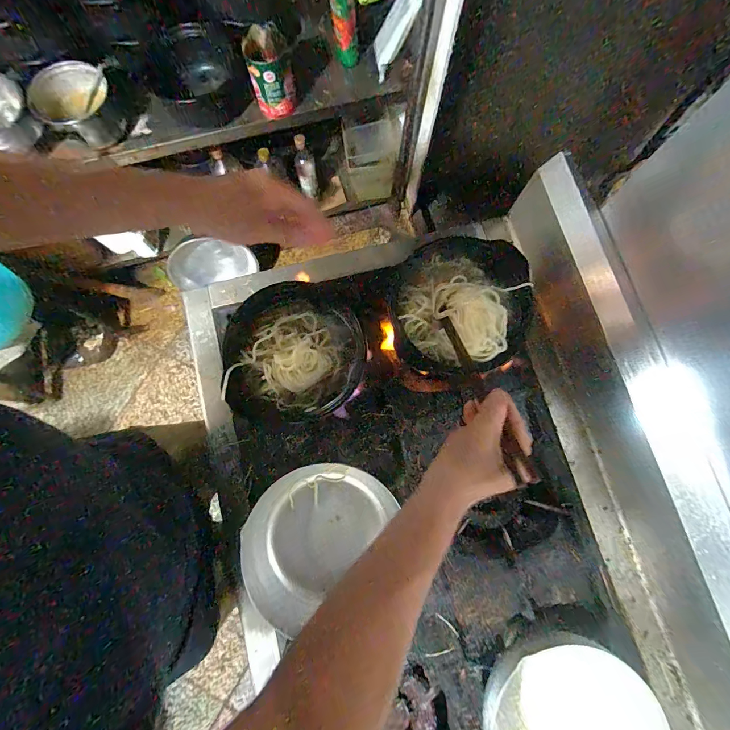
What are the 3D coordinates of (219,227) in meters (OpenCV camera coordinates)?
(-0.508, -0.478, 1.248)

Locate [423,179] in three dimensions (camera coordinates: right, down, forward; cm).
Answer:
(20.3, -63.7, 123.4)

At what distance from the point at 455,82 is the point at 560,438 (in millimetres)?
933

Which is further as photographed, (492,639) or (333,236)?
(333,236)

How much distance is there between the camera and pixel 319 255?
1462 mm

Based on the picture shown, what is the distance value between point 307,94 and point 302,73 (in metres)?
0.055

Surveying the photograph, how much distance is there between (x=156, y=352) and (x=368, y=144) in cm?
111.0

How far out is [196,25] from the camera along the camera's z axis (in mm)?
783

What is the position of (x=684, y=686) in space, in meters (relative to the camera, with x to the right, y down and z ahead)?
(0.490, 0.494, 0.550)

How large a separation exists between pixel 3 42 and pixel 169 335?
879mm

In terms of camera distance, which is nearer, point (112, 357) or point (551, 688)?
point (551, 688)

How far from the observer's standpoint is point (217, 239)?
4.219 ft

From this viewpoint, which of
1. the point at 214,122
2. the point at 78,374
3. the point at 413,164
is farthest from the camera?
the point at 78,374

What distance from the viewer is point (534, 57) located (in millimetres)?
844

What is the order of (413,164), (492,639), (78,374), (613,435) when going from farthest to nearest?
(78,374), (413,164), (613,435), (492,639)

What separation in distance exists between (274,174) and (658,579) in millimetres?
1412

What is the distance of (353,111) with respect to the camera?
106.2 cm

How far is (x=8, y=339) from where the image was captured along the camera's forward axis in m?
1.059

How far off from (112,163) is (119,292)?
21.84 inches

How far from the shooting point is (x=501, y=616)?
572mm

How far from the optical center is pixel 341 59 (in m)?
0.933

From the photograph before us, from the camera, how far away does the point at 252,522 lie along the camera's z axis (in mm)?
558

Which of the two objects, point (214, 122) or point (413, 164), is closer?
point (214, 122)
